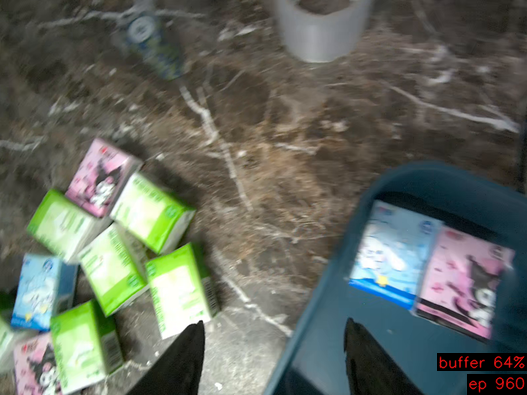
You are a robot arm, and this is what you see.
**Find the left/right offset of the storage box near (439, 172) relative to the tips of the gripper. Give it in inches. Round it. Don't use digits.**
right: five inches

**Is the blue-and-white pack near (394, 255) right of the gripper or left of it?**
right

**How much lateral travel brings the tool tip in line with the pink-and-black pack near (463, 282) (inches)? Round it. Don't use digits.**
right: six inches

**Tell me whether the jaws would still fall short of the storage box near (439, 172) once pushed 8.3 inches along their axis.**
no

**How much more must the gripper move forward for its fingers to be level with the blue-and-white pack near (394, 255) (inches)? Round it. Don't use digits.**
three inches

